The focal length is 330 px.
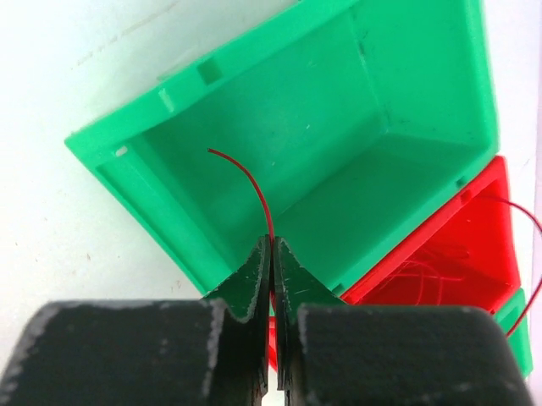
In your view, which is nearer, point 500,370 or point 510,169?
point 500,370

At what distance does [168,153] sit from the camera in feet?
0.588

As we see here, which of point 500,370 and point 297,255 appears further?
point 297,255

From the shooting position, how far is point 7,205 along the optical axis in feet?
0.515

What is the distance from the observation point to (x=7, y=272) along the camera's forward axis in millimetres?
165

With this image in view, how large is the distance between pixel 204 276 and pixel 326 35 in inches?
6.18

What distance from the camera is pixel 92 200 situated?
0.568 feet

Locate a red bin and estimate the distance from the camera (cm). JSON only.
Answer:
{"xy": [487, 254], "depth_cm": 23.0}

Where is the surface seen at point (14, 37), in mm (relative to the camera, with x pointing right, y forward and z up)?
(-111, 141, 72)

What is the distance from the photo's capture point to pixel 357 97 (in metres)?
0.221

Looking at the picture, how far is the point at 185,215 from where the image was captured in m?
0.153

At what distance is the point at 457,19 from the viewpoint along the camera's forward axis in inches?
5.75

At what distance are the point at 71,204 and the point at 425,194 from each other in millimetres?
184

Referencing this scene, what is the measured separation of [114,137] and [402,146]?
0.169m

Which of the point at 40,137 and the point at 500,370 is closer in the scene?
the point at 500,370

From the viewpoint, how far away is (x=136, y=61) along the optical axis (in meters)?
0.163

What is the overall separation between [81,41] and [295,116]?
118 mm

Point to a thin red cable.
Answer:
(255, 185)

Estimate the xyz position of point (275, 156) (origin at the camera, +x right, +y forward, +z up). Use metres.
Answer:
(0.000, 0.209, 0.030)
